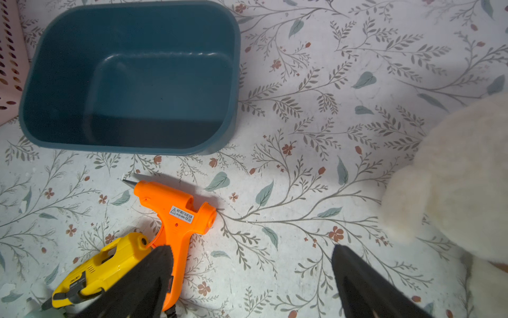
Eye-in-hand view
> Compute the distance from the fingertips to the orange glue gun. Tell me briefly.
Something like 132 mm.
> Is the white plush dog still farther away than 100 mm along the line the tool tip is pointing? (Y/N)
N.
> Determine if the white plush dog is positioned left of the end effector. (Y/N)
N.
